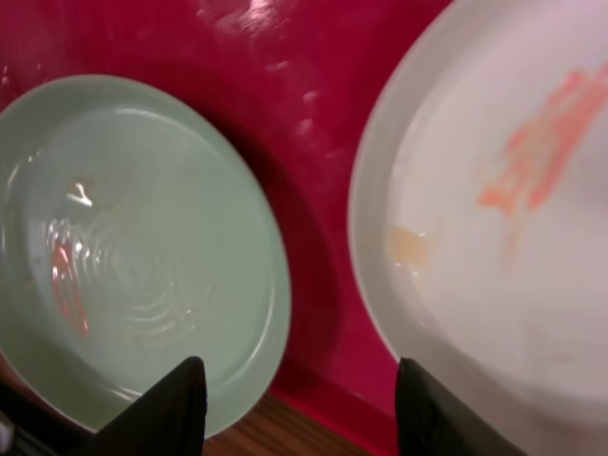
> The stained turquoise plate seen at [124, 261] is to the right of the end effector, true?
no
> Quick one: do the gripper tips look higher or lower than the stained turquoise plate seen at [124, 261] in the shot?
lower
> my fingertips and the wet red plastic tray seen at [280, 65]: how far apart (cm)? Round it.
12
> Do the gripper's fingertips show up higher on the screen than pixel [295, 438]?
yes
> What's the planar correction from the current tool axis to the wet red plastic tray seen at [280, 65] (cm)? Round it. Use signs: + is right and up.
(-1, 6)
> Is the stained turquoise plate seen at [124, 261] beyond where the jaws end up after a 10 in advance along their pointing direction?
no
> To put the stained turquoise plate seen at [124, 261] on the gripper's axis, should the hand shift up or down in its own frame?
down
